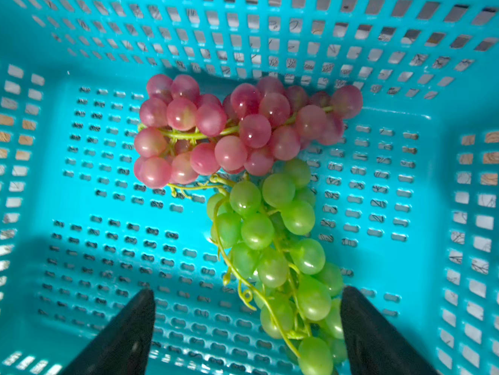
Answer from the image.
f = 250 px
In the gripper's frame of reference, is the teal basket at 32,26 up or down from the jaws' axis, and how much?
A: 87 millimeters down
B: 87 millimeters up
Answer: B
In the left-right direction, how far is the teal basket at 32,26 from the fingers?
A: 133 millimeters to the left
B: 133 millimeters to the right
Answer: A
how far ahead of the gripper tips is the teal basket at 32,26 along its axis
A: 110 millimeters
B: 475 millimeters
C: 292 millimeters
D: 179 millimeters
Answer: A
